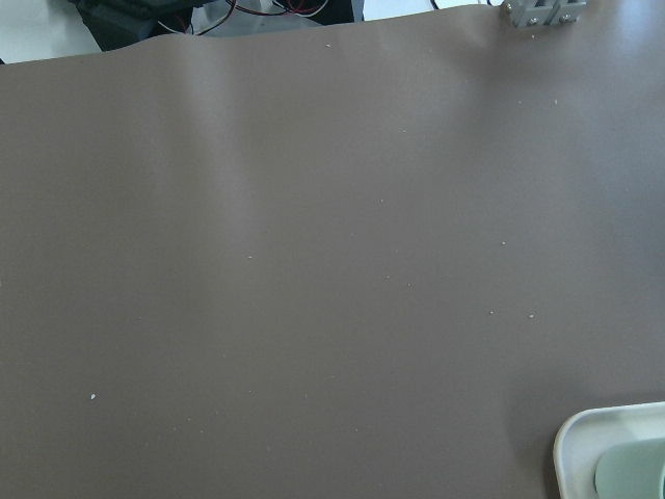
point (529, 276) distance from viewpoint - 388 millimeters
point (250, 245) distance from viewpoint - 383 millimeters
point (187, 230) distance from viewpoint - 384 millimeters
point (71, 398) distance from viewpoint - 342 millimeters
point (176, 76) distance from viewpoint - 425 millimeters
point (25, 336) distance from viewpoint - 353 millimeters
